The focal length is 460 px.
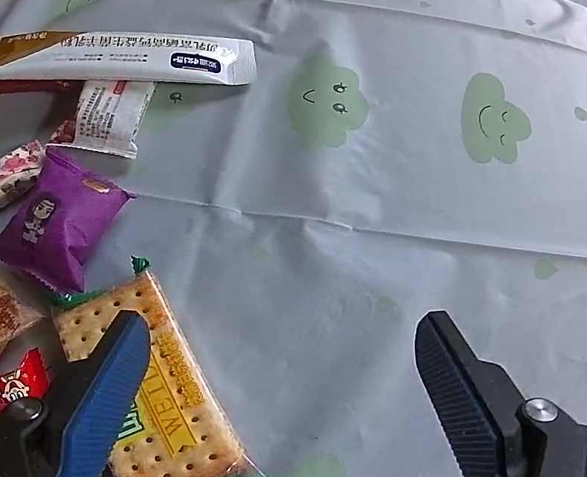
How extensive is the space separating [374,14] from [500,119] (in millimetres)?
111

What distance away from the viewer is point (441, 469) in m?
0.162

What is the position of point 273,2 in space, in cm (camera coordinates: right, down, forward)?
(-1.3, -15.9, 28.2)

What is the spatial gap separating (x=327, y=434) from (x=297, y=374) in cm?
2.8

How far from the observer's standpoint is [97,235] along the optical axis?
195 mm

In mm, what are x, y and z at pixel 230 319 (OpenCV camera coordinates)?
(-27, 35, 192)

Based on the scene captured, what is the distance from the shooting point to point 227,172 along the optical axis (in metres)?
0.225

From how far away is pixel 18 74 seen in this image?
216 millimetres

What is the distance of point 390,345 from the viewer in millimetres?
187

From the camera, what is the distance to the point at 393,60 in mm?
258

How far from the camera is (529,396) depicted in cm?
17.4

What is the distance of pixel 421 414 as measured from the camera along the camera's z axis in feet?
0.568

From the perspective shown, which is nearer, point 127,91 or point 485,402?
point 485,402

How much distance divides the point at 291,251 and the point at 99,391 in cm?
13.1

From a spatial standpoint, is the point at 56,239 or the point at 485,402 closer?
the point at 485,402

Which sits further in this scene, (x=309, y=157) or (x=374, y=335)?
(x=309, y=157)

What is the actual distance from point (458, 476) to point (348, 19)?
26.9 cm
